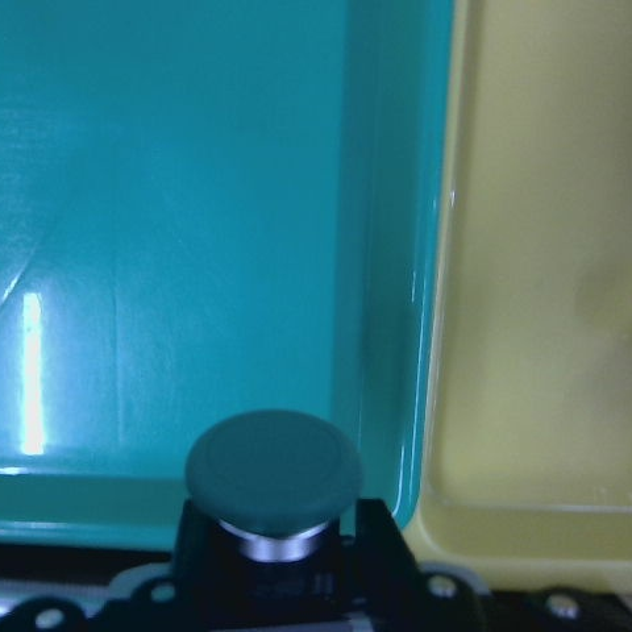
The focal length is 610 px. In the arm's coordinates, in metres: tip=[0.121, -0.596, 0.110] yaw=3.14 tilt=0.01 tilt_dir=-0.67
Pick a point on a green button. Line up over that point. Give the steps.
Green button: at (271, 473)
Where the gripper would land: (283, 536)
Gap right in the picture: about -0.003 m
Gap up in the picture: about 0.027 m
Picture right, in the arm's axes = (cos(yaw), sin(yaw)) = (cos(3.14), sin(3.14)) = (-1.000, 0.002)
Picture up, in the arm's axes = (-sin(yaw), cos(yaw)) = (-0.002, -1.000)
Move = gap right * picture right + gap up * picture up = -0.003 * (-1.000, 0.002) + 0.027 * (-0.002, -1.000) = (0.003, -0.027) m
Goal = tip + move = (0.121, -0.596) + (0.003, -0.027) = (0.124, -0.623) m
Length of the move = sqrt(0.003^2 + (-0.027)^2) = 0.027 m
Lined up before the move (within 0.02 m)? 0.027 >= 0.02, so no
